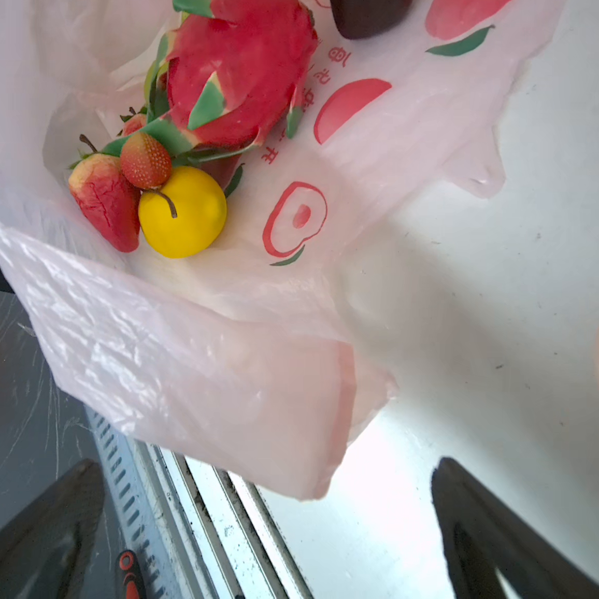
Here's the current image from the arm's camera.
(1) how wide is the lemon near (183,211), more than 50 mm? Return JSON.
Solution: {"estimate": true}
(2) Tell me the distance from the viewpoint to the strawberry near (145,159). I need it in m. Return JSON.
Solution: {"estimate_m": 0.242}
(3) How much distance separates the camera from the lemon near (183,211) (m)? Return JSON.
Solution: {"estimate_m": 0.259}
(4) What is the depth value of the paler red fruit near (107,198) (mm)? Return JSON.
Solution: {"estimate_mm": 258}
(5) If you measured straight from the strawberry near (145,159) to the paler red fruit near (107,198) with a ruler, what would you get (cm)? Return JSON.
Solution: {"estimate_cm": 4.3}
